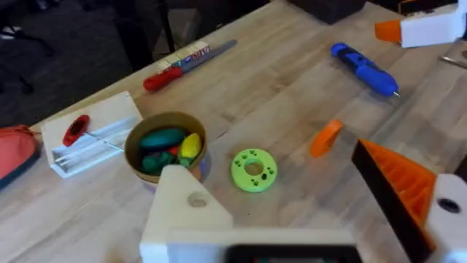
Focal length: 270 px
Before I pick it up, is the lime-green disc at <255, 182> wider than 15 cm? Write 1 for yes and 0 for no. 0
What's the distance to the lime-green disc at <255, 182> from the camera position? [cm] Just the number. 49.5
